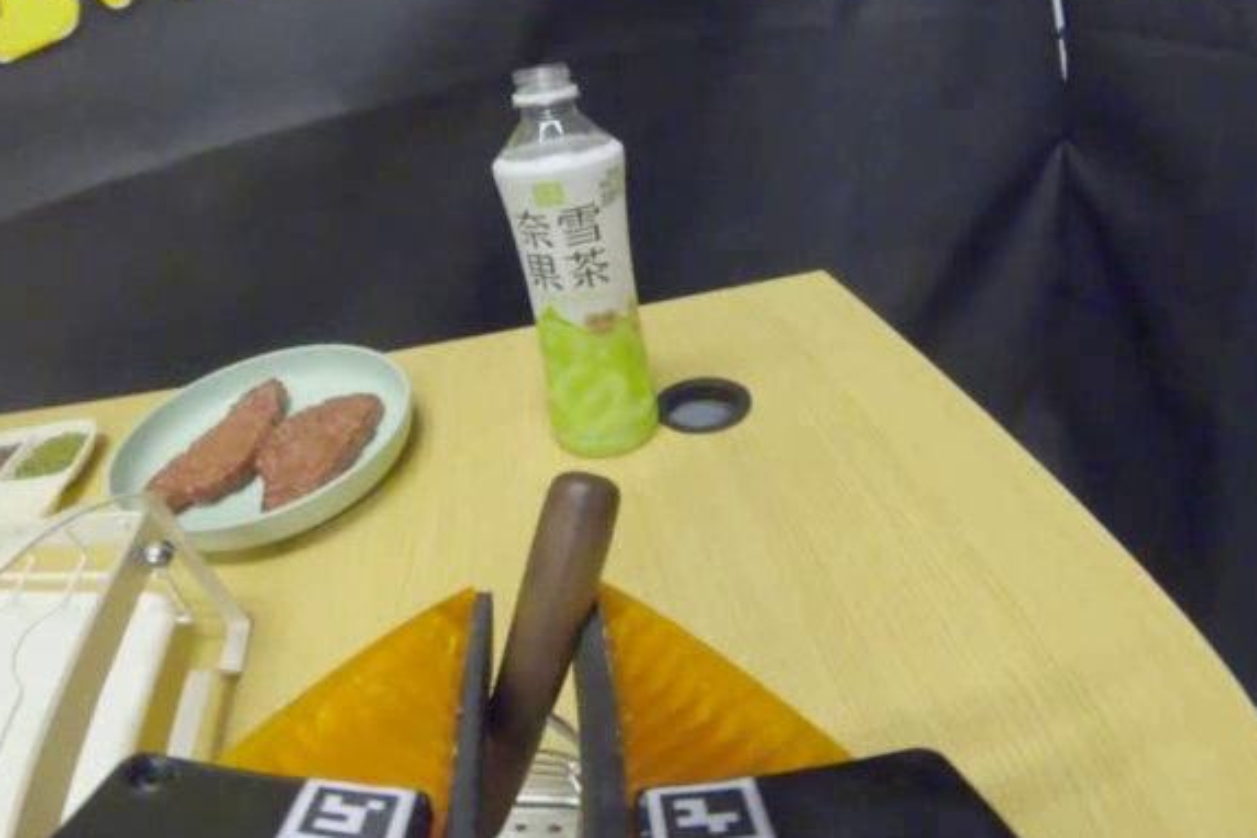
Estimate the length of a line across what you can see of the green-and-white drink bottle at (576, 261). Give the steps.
Actual size ≈ 4.9 cm
Opposite edges: (522, 268), (631, 254)
Size in the image = √((631 − 522)² + (268 − 254)²) = 110 px
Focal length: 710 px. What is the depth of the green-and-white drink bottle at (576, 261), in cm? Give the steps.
Depth = focal length × actual size ÷ size in the image = 710 × 4.9 ÷ 110 = 31.6 cm
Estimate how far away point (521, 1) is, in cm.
53.0
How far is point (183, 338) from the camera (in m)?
0.620
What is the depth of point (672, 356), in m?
0.450
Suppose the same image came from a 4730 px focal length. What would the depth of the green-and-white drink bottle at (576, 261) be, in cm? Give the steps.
Depth = focal length × actual size ÷ size in the image = 4730 × 4.9 ÷ 110 = 210.7 cm
